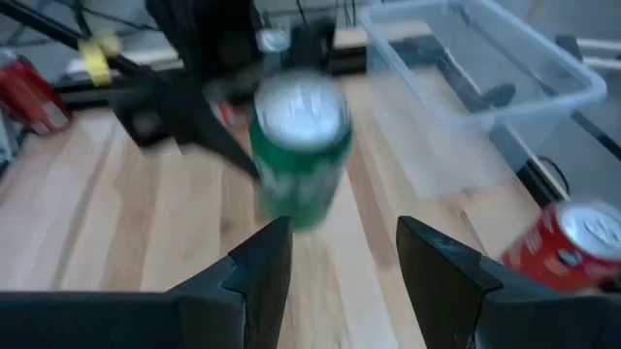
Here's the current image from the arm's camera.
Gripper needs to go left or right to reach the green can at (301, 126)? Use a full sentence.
To grasp the green can at (301, 126), the jaws have to slide left.
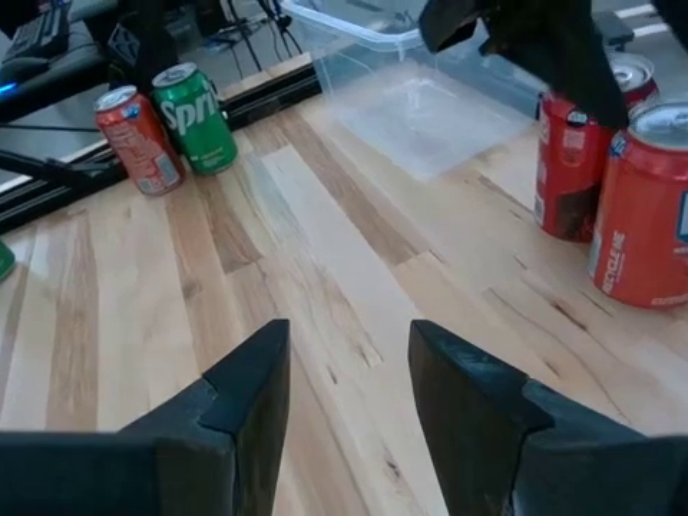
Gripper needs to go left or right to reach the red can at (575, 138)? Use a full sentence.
To grasp the red can at (575, 138), the jaws have to slide right.
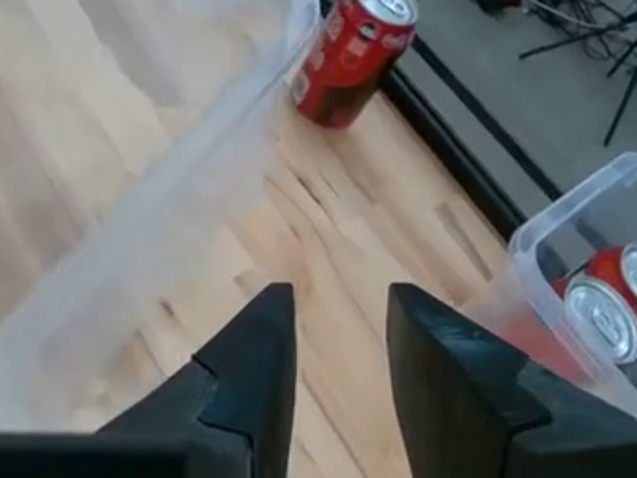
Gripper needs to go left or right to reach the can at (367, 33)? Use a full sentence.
To grasp the can at (367, 33), the jaws have to slide right.
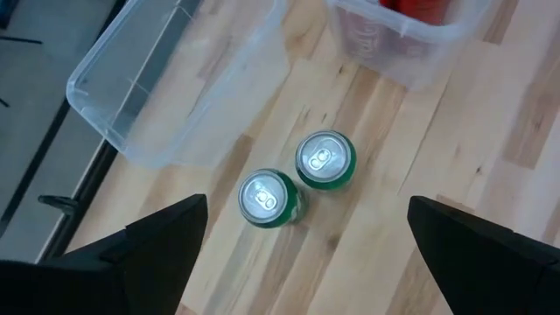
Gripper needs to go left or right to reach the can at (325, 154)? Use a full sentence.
To grasp the can at (325, 154), the jaws have to slide right.
